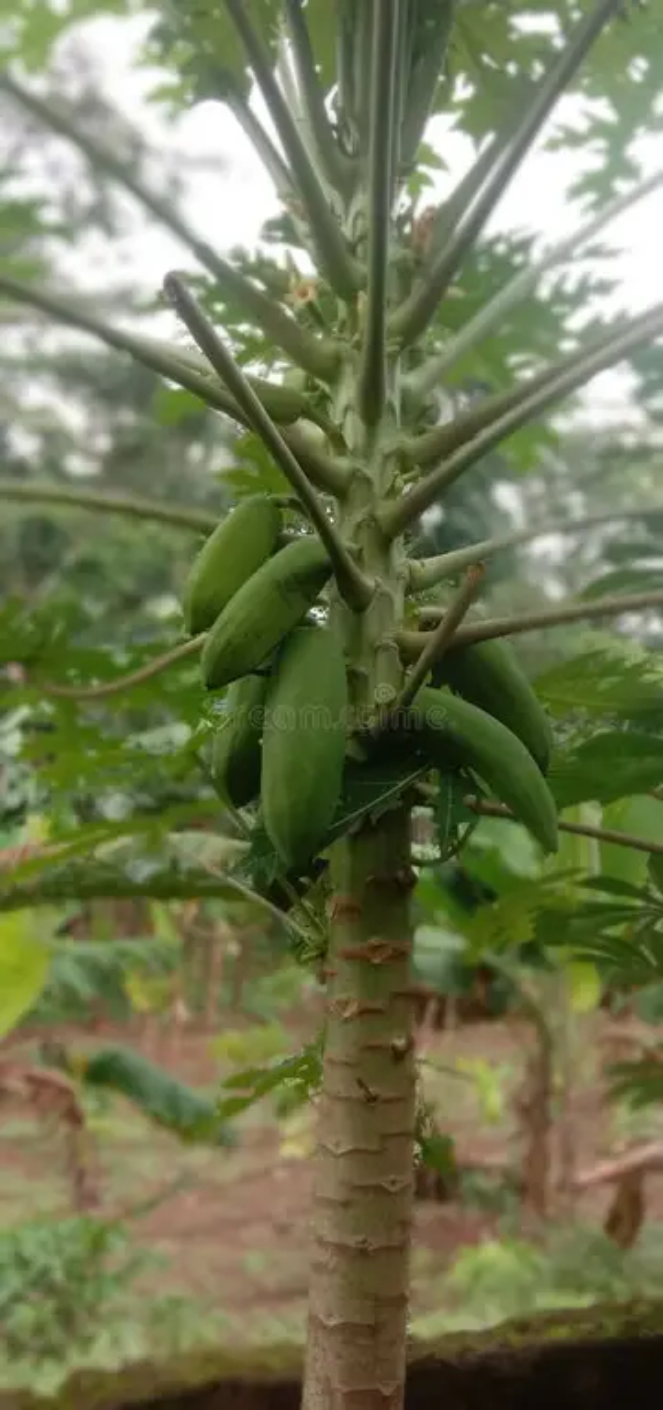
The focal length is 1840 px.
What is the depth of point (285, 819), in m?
1.628
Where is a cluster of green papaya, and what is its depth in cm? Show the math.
Location: (313, 693)
Edges: (184, 604), (555, 817)
Span in the image = √((555 − 184)² + (817 − 604)²) = 428 px
True span ≈ 39.5 cm
Distance from the camera = focal length × true span ÷ span in the image = 1840 × 39.5 ÷ 428 = 169.8 cm
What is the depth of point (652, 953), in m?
2.233
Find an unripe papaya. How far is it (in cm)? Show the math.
Location: (303, 744)
Edges: (292, 867), (314, 626)
Span in the image = √((314 − 292)² + (867 − 626)²) = 242 px
True span ≈ 21.6 cm
Distance from the camera = focal length × true span ÷ span in the image = 1840 × 21.6 ÷ 242 = 164.2 cm
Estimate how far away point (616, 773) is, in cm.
190.3
